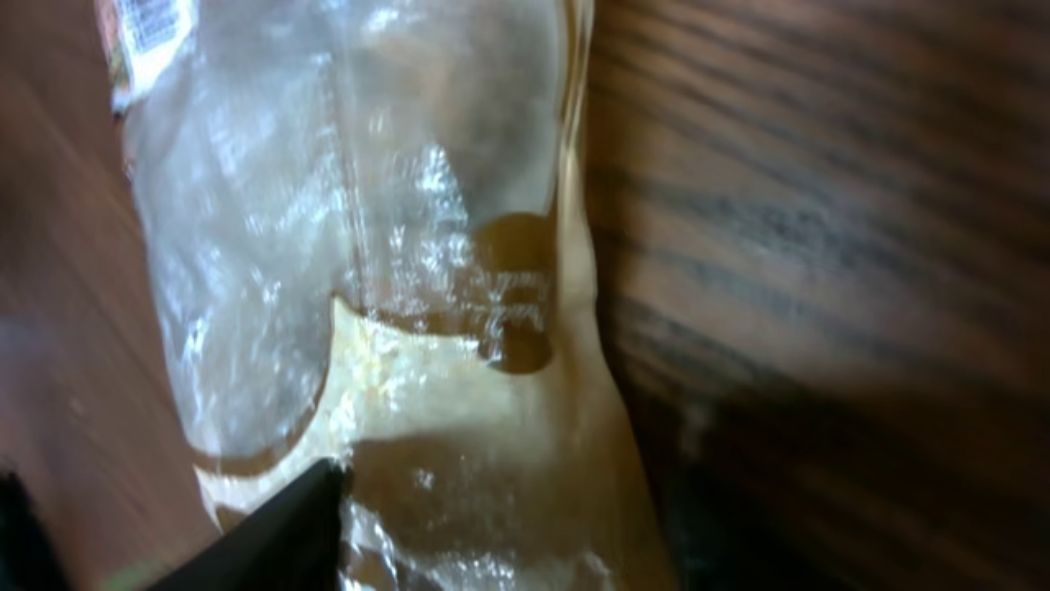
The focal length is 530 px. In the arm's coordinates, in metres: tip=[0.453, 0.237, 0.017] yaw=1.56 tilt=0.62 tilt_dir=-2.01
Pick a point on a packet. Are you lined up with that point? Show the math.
Packet: at (351, 128)
Going straight down, the gripper lands at: (519, 488)
Error right in the picture ≈ -0.027 m
Error up in the picture ≈ 0.062 m
Picture right, in the arm's axes = (cos(yaw), sin(yaw)) = (cos(1.56), sin(1.56)) = (0.011, 1.000)
Picture up, in the arm's axes = (-sin(yaw), cos(yaw)) = (-1.000, 0.011)
Move = error right × picture right + error up × picture up = -0.027 × (0.011, 1.000) + 0.062 × (-1.000, 0.011) = (-0.062, -0.026) m
New position = tip + move = (0.453, 0.237) + (-0.062, -0.026) = (0.391, 0.211) m
Distance to move = √((-0.062)² + (-0.026)²) = 0.067 m
Lined up (within 0.02 m)? 0.067 ≥ 0.02, so no
